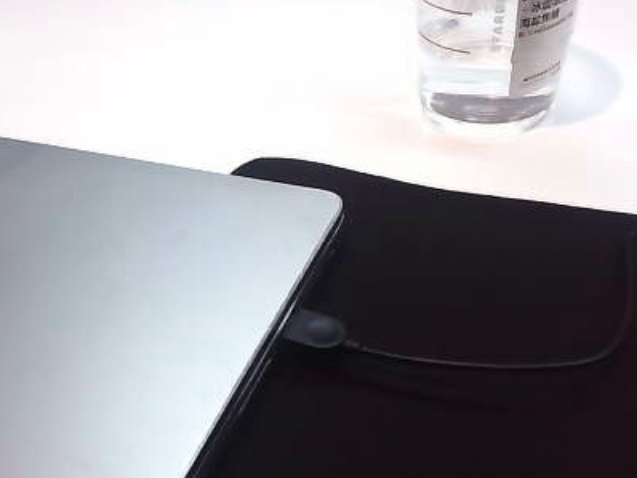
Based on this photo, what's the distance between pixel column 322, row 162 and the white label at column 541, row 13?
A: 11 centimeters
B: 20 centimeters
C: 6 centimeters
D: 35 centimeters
A
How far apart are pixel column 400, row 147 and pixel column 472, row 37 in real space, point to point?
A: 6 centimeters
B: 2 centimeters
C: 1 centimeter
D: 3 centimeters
A
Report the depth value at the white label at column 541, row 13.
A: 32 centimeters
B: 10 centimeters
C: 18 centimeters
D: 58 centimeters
A
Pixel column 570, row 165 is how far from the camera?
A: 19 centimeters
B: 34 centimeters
B
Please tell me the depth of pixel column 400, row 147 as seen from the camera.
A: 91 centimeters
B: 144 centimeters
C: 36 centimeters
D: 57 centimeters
C
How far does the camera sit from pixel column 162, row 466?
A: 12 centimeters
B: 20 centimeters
B
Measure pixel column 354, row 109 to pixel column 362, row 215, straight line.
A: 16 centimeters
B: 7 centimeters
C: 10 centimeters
C
